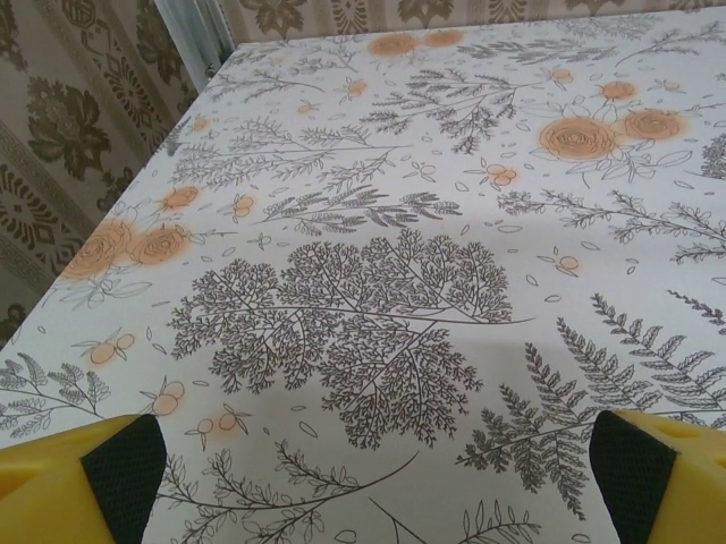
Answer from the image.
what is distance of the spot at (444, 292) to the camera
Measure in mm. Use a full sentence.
Looking through the camera, the spot at (444, 292) is about 195 millimetres away.
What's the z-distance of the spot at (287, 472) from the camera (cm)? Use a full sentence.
The estimated depth of the spot at (287, 472) from the camera is 15.7 centimetres.
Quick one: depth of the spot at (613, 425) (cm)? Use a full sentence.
The camera is separated from the spot at (613, 425) by 8.6 centimetres.
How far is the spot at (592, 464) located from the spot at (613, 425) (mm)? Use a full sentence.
The direct distance between the spot at (592, 464) and the spot at (613, 425) works out to 14 millimetres.
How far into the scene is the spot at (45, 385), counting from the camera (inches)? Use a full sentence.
The spot at (45, 385) sits 7.8 inches from the camera.
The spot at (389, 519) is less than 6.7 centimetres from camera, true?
Nope.
